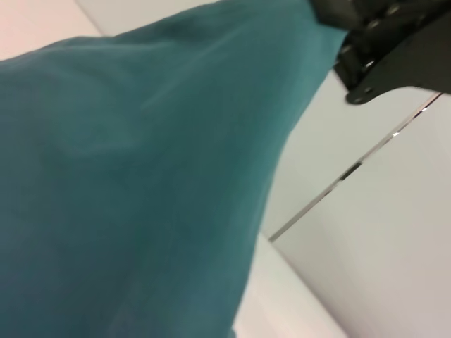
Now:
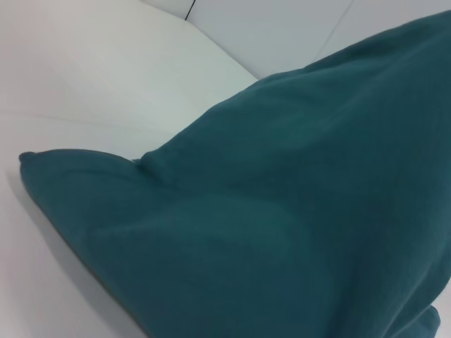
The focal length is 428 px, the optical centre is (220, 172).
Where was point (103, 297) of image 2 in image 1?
out of view
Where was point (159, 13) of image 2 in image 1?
out of view
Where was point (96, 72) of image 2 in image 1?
out of view
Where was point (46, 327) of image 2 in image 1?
out of view
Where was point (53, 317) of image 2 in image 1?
out of view
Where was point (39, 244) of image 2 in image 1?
out of view
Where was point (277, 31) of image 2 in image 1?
[153, 13]
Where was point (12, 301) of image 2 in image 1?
out of view
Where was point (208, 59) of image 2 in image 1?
[66, 22]
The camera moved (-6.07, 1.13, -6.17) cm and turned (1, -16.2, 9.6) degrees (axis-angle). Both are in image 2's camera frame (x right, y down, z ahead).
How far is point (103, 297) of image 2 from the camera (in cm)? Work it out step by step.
Same point in image 1: out of view, so can't triangulate
Estimated depth ~ 22.7 cm
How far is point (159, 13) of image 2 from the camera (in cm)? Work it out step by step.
Same point in image 1: out of view, so can't triangulate
Estimated depth ~ 97.1 cm
